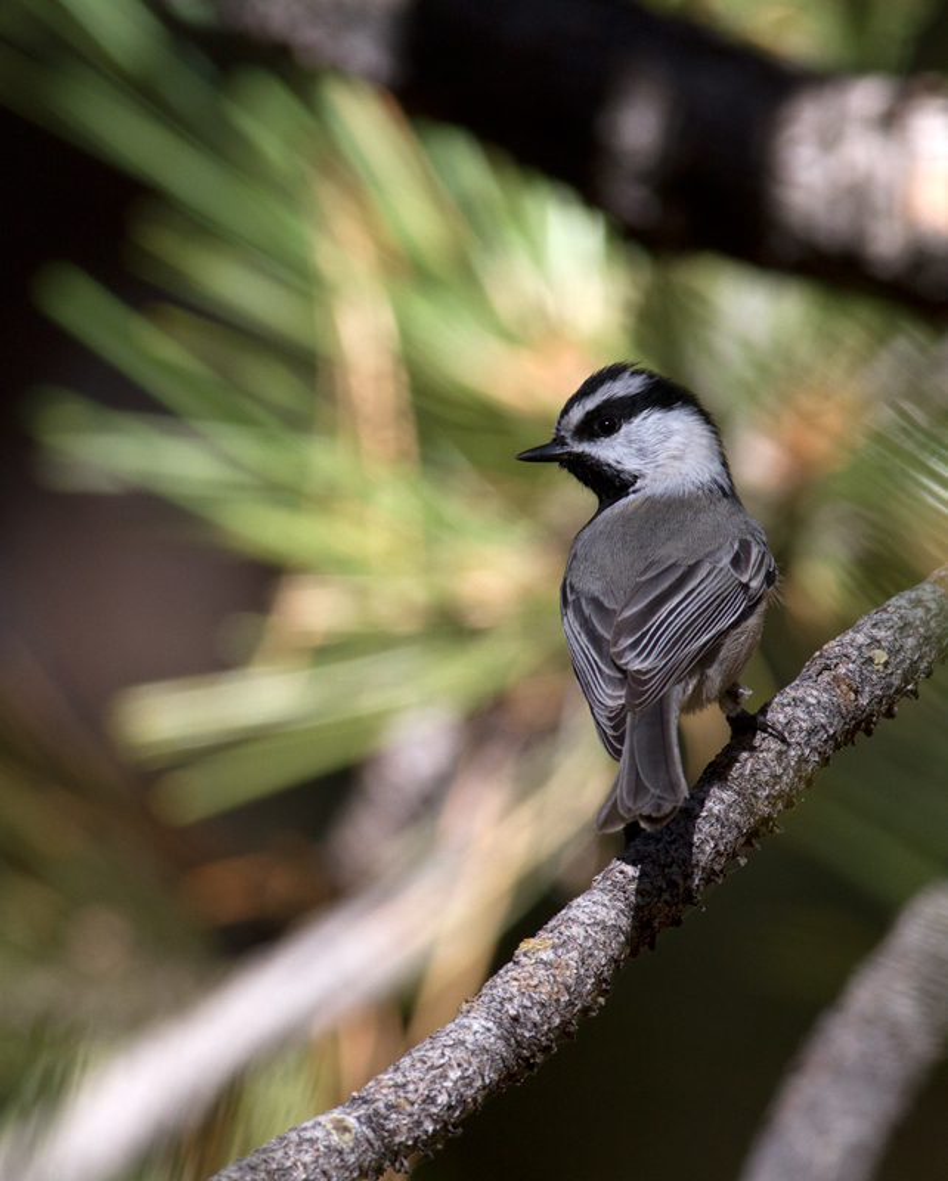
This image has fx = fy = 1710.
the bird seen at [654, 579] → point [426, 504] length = 7 cm
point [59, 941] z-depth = 40 cm
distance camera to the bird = 43 cm
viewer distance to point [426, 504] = 39 cm
